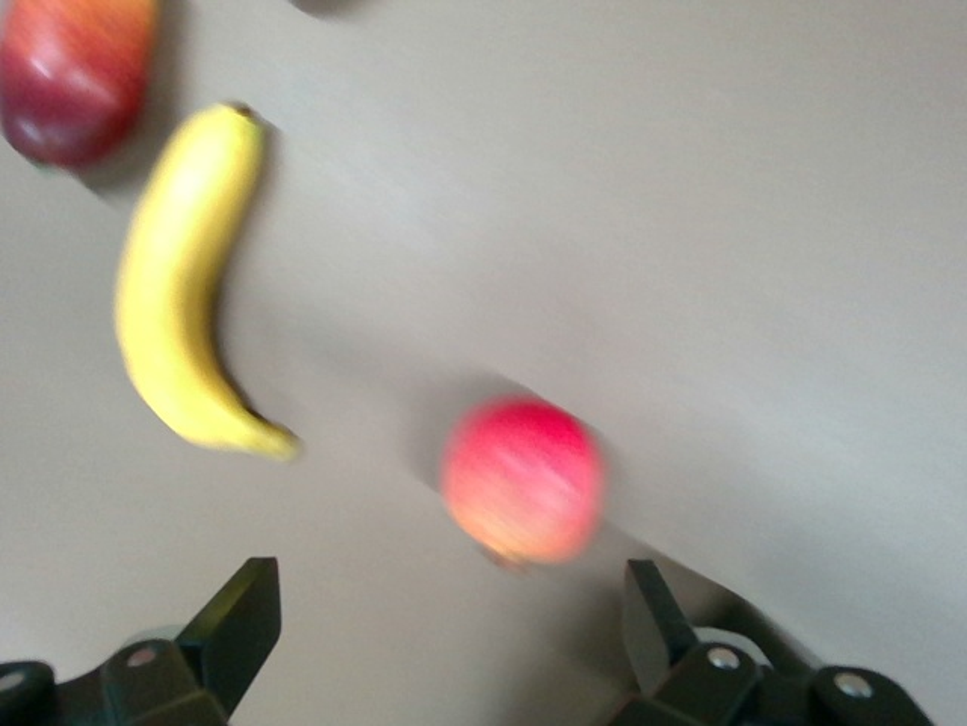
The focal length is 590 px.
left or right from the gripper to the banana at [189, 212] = left
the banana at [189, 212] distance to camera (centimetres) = 30.3
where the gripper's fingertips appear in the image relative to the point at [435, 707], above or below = above
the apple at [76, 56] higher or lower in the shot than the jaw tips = higher
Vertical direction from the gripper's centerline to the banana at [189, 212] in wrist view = up
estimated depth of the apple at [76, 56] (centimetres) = 28.3
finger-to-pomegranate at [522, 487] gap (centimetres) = 10.2
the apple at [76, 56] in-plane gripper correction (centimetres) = left 19.1 and up 20.3
